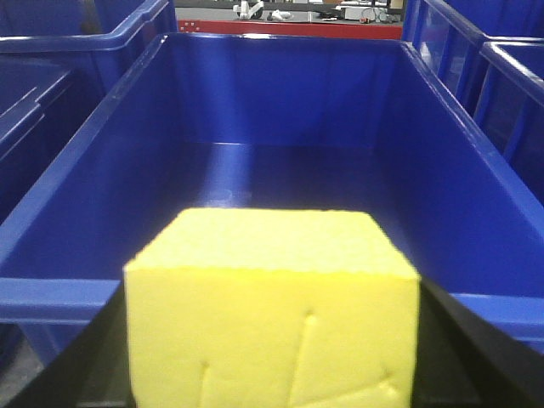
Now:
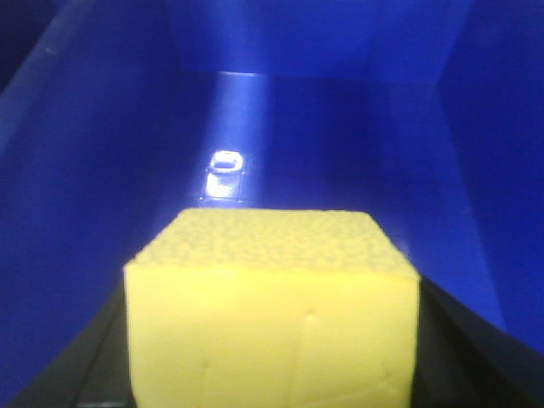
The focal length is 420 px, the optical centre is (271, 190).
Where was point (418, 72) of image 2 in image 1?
[360, 139]
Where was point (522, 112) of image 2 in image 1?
[418, 146]
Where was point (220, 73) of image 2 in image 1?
[214, 143]
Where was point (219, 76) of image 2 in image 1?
[213, 145]
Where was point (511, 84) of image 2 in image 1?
[411, 132]
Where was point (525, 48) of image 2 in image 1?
[416, 107]
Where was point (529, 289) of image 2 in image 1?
[432, 257]
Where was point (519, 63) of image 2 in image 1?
[414, 117]
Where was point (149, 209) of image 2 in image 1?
[160, 225]
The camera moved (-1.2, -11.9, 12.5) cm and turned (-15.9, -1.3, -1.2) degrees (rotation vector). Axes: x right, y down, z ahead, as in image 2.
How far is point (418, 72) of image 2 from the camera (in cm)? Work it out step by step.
Same point in image 1: (360, 139)
Lens distortion: small
Without the rotation = (360, 139) rotated by (15.9, 1.3, 1.2) degrees = (380, 15)
Shift in y = 15 − 72 = -57 px
Pixels from centre = 15 − 190 = -175 px
Depth = (focal length × move down − pixels from centre × move ahead) ÷ shift = (420 × (-11.9) − (-175) × 12.5) ÷ (-57) = (-4998 − (-2187.5)) ÷ (-57) = -2810.5 ÷ (-57) = 49.3 cm
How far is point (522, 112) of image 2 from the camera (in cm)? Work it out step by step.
Same point in image 1: (418, 146)
Lens distortion: small
Without the rotation = (418, 146) rotated by (15.9, 1.3, 1.2) degrees = (442, 24)
Shift in y = 24 − 112 = -88 px
Pixels from centre = 24 − 190 = -166 px
Depth = (focal length × move down − pixels from centre × move ahead) ÷ shift = (420 × (-11.9) − (-166) × 12.5) ÷ (-88) = (-4998 − (-2075)) ÷ (-88) = -2923 ÷ (-88) = 33.2 cm
